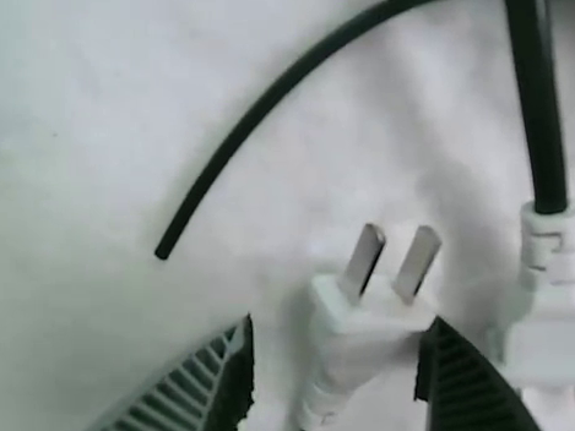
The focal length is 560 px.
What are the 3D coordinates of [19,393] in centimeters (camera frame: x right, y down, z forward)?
(-6.6, 4.4, 13.4)

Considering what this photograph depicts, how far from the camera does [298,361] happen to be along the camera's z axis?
0.129 m

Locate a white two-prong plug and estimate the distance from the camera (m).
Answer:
(367,322), 0.114 m

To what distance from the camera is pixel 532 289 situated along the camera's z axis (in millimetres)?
106

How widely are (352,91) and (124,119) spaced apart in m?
0.046

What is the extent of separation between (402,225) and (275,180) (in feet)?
0.093

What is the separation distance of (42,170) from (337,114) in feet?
0.206

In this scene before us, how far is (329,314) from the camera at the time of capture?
115 millimetres

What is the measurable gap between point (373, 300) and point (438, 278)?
0.60 inches

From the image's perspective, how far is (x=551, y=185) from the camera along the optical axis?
0.094 metres

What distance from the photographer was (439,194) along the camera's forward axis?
11.2 centimetres

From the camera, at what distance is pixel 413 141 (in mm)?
108

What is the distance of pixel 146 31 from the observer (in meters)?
0.107

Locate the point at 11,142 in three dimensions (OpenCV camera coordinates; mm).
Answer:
(-57, -15, 115)

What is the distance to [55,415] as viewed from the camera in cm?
13.6
